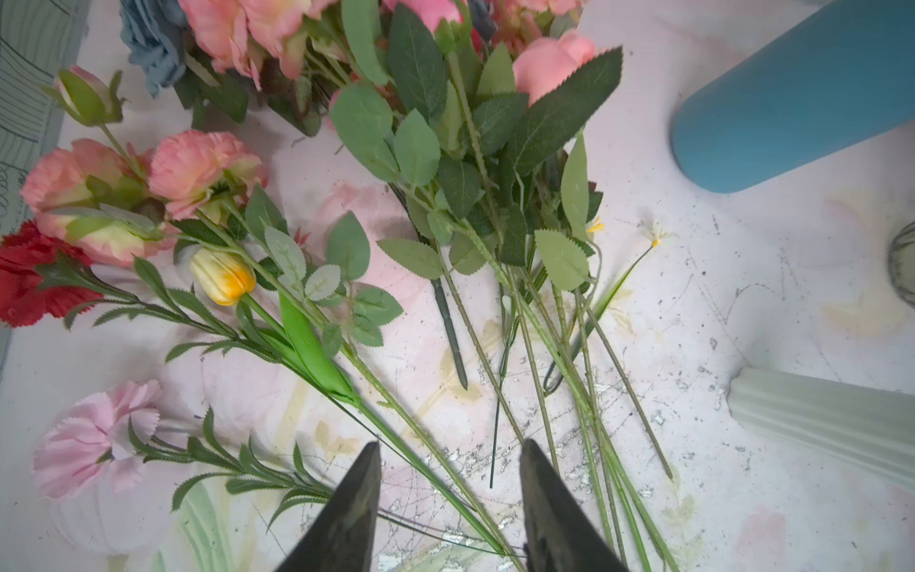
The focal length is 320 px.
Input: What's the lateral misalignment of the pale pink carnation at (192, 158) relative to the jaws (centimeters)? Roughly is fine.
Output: Left by 16 cm.
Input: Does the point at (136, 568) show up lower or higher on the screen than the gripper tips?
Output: Lower.
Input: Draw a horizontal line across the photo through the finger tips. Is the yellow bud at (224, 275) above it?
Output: Yes.
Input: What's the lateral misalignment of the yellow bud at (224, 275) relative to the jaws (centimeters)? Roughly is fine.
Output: Left by 16 cm.
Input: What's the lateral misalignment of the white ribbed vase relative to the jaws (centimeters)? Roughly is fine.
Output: Right by 27 cm.
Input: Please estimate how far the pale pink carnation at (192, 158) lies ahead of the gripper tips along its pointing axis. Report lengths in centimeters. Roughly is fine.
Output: 15 cm.
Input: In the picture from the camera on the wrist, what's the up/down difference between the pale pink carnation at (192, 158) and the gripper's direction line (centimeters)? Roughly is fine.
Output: Up by 6 cm.
